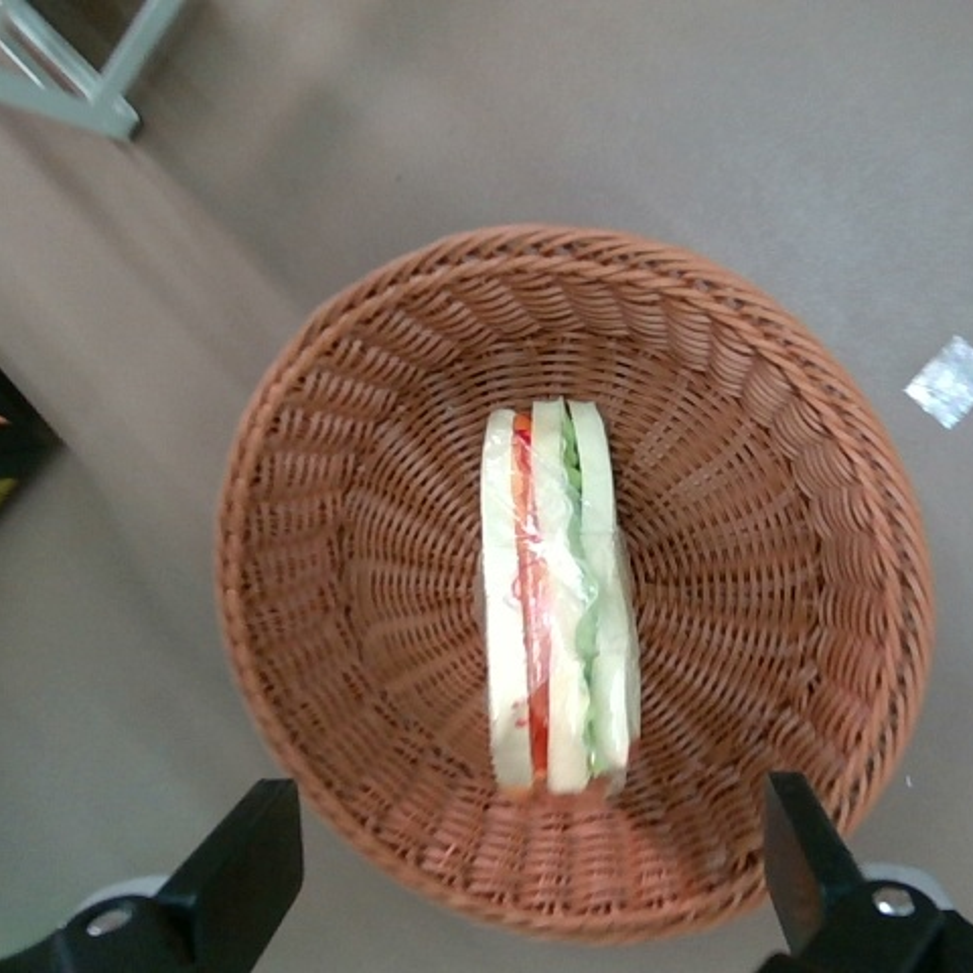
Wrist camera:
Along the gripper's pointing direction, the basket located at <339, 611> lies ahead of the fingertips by 205 millimeters.
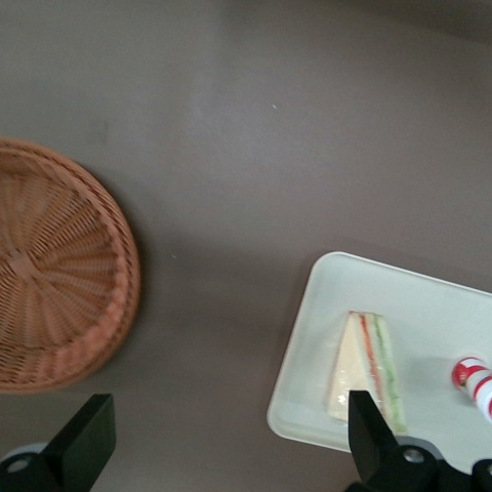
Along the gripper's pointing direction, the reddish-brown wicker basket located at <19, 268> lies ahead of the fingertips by 334 millimeters.
